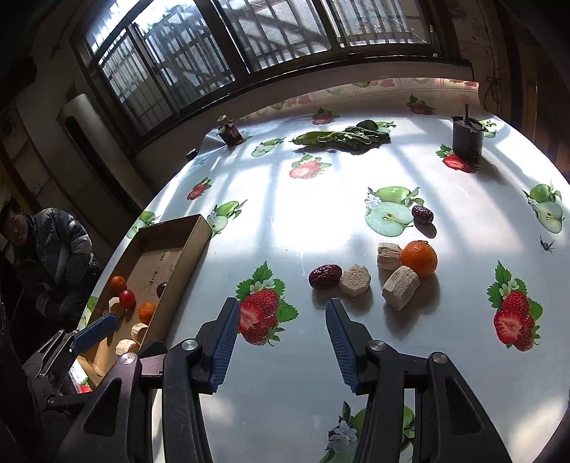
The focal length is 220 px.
Judging by the image, how wide do you think the red date at (324, 276) is (cm)? Answer in JSON.
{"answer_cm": 2.2}
Say which is nearer to the lens: the lone dark date at (423, 214) or the bench at (285, 221). Answer in JSON.
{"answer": "lone dark date"}
How long is the red date at (324, 276) from one end to the other (cm)? Answer in JSON.
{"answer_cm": 3.2}
Do you think the pale chunk at (354, 280) or the orange at (419, 258) is closer to the camera? Answer in JSON.
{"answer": "orange"}
